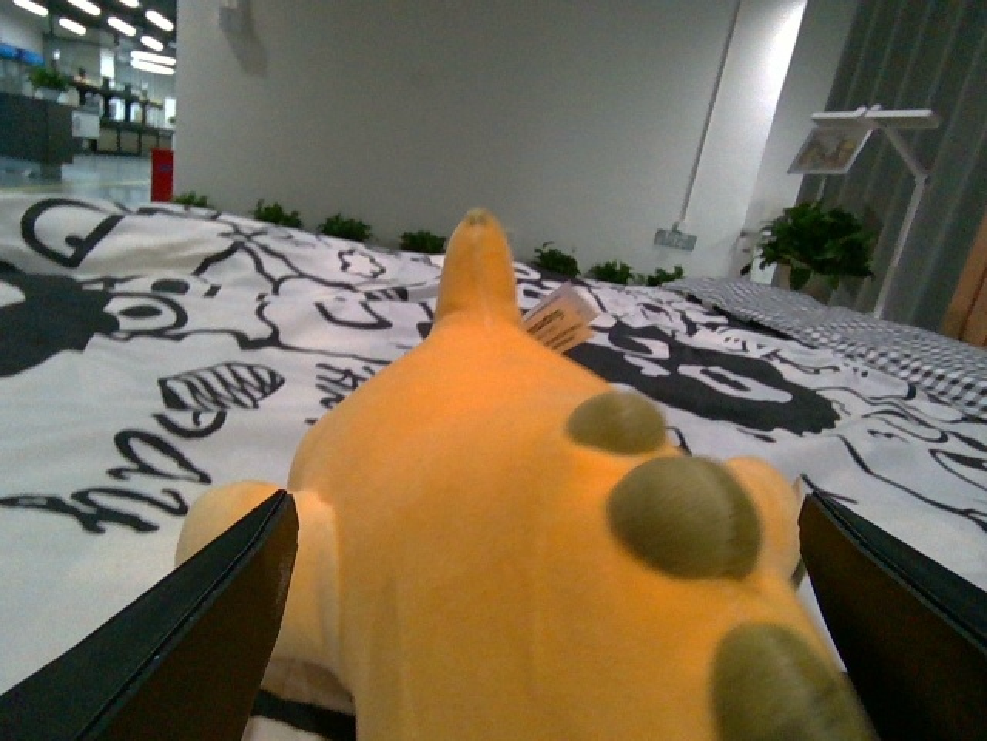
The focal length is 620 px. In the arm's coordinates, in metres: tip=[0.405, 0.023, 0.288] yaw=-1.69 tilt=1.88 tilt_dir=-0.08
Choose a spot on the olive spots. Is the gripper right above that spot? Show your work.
Olive spots: pixel (687, 517)
Spot straight below the gripper: (542, 513)
Offset right in the image ~ 0.017 m
Offset up in the image ~ -0.016 m
Image right, in the arm's axes = (cos(yaw), sin(yaw)) = (cos(-1.69), sin(-1.69)) = (-0.119, -0.993)
Image up, in the arm's axes = (-sin(yaw), cos(yaw)) = (0.993, -0.119)
Move = offset right * image right + offset up * image up = 0.017 * (-0.119, -0.993) + (-0.016) * (0.993, -0.119) = (-0.018, -0.015) m
Target = tip + move = (0.405, 0.023) + (-0.018, -0.015) = (0.387, 0.008) m
Distance to move = sqrt((-0.018)**2 + (-0.015)**2) = 0.023 m
Lined up (within 0.02 m)? 0.023 >= 0.02, so no
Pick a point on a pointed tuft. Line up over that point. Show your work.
Pointed tuft: pixel (478, 264)
Spot straight below the gripper: (542, 513)
Offset right in the image ~ -0.018 m
Offset up in the image ~ 0.149 m
Image right, in the arm's axes = (cos(yaw), sin(yaw)) = (cos(-1.69), sin(-1.69)) = (-0.119, -0.993)
Image up, in the arm's axes = (-sin(yaw), cos(yaw)) = (0.993, -0.119)
Move = offset right * image right + offset up * image up = -0.018 * (-0.119, -0.993) + 0.149 * (0.993, -0.119) = (0.150, 0.000) m
Target = tip + move = (0.405, 0.023) + (0.150, 0.000) = (0.555, 0.023) m
Distance to move = sqrt(0.150**2 + 0.000**2) = 0.150 m
Lined up already (within 0.02 m)? 0.150 >= 0.02, so no
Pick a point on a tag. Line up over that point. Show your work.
Tag: pixel (559, 315)
Spot straight below the gripper: (542, 513)
Offset right in the image ~ 0.018 m
Offset up in the image ~ 0.164 m
Image right, in the arm's axes = (cos(yaw), sin(yaw)) = (cos(-1.69), sin(-1.69)) = (-0.119, -0.993)
Image up, in the arm's axes = (-sin(yaw), cos(yaw)) = (0.993, -0.119)
Move = offset right * image right + offset up * image up = 0.018 * (-0.119, -0.993) + 0.164 * (0.993, -0.119) = (0.161, -0.037) m
Target = tip + move = (0.405, 0.023) + (0.161, -0.037) = (0.566, -0.014) m
Distance to move = sqrt(0.161**2 + (-0.037)**2) = 0.165 m
Lined up already (within 0.02 m)? 0.165 >= 0.02, so no
